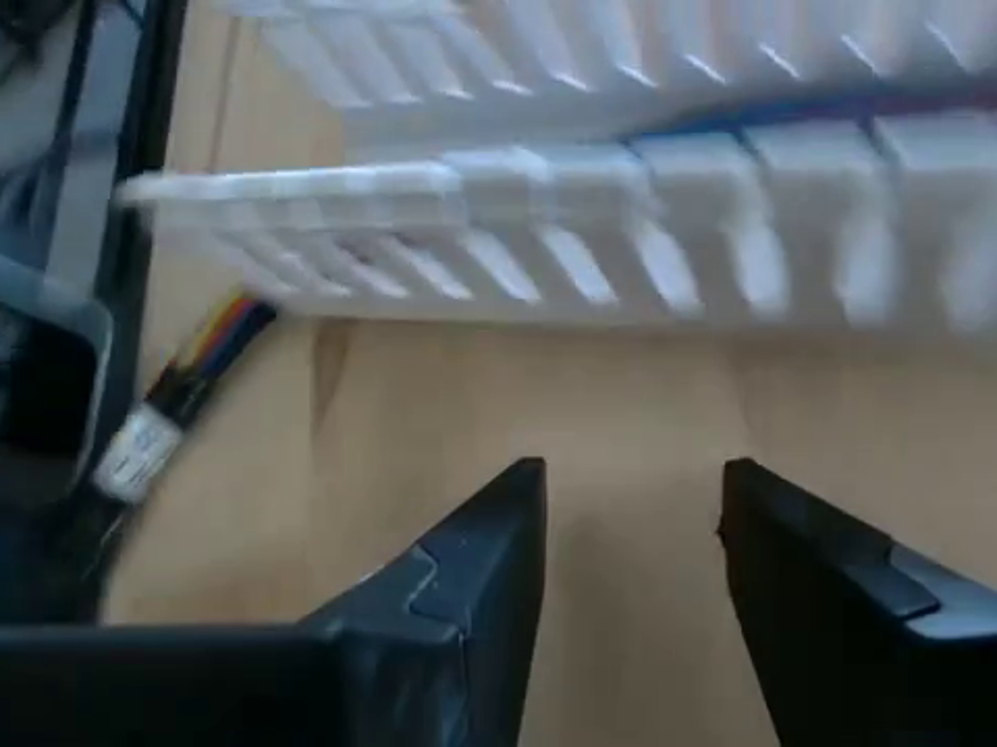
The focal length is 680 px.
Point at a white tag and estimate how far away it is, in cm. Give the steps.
Position in the image: (148, 436)
Opposite edges: (111, 494), (162, 416)
Apparent size = sqrt((162 - 111)**2 + (494 - 416)**2) = 93 px
Physical size ~ 2.0 cm
Depth = focal length * physical size / apparent size = 680 * 2.0 / 93 = 14.6 cm
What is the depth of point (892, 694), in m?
0.059
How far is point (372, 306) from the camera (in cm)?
14.3
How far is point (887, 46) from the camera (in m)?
0.125
